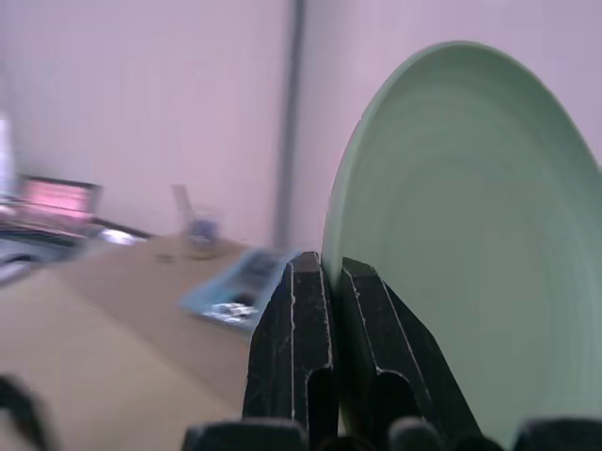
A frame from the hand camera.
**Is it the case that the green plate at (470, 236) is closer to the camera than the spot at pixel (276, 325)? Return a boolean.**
False

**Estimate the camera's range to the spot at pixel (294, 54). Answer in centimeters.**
Approx. 89.8 cm

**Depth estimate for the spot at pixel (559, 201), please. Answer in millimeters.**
Approx. 177 mm

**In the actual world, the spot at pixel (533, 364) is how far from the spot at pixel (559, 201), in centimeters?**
Approx. 7.8 cm

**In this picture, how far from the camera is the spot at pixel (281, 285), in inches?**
Approx. 3.0 in

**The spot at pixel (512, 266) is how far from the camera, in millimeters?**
Approx. 159 mm

